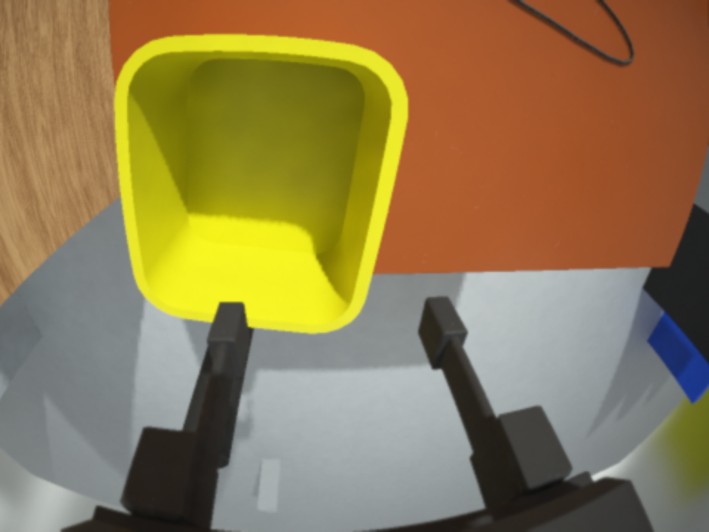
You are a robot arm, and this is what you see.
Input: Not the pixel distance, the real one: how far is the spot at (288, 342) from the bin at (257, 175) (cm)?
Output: 100.9cm
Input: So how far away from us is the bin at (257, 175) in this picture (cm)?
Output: 23.1cm
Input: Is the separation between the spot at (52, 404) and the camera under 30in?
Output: no
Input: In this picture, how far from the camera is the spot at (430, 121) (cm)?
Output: 22.6cm
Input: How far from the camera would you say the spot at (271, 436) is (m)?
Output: 1.536m
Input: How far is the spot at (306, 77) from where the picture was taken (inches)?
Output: 7.8in
